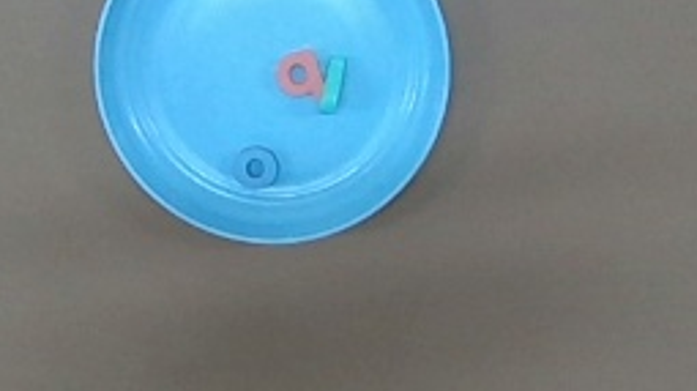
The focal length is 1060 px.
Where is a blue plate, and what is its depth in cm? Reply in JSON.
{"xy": [271, 58], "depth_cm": 60.8}
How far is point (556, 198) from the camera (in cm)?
62.5
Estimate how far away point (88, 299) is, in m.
0.634
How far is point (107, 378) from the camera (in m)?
0.642
